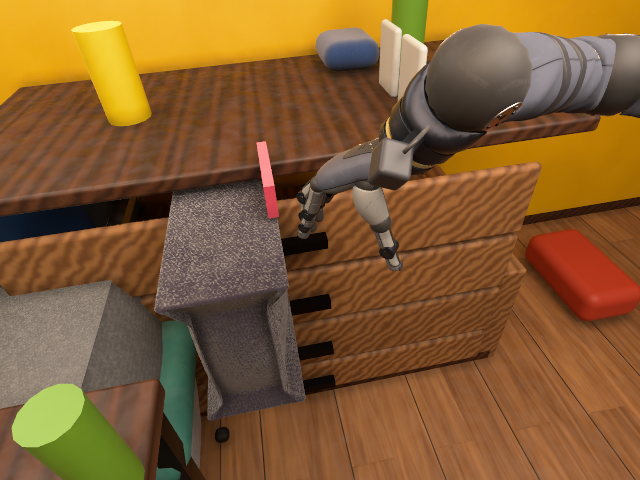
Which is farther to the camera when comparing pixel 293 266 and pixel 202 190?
pixel 293 266

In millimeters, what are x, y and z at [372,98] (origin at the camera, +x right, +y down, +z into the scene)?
(142, -382, 1085)

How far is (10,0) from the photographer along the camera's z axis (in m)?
1.179

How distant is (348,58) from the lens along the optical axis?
47.66 inches

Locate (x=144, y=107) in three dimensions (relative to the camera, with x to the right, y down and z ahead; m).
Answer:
(-0.455, -0.344, 1.042)

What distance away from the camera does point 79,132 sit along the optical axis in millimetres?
1017

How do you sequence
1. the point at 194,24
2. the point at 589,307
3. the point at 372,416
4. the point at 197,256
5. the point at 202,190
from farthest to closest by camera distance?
1. the point at 589,307
2. the point at 372,416
3. the point at 194,24
4. the point at 202,190
5. the point at 197,256

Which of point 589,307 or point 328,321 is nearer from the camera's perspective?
point 328,321

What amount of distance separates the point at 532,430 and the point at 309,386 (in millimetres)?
768

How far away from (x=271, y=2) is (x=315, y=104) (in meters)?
0.493

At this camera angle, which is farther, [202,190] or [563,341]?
[563,341]

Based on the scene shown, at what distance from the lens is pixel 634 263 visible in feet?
6.312

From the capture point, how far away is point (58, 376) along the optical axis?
766 millimetres

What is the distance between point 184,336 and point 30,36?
1049 mm

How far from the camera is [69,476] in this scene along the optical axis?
19.06 inches

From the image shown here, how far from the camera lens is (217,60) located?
54.54 inches

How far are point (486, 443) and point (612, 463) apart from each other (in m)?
0.378

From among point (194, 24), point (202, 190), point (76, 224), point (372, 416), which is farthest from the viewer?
point (372, 416)

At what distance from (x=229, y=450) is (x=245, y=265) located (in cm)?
97.2

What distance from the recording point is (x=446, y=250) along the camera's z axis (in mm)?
1121

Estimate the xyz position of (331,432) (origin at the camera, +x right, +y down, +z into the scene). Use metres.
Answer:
(0.040, 0.666, 1.390)

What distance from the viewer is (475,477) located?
1260 mm

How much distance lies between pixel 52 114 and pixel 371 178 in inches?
47.21
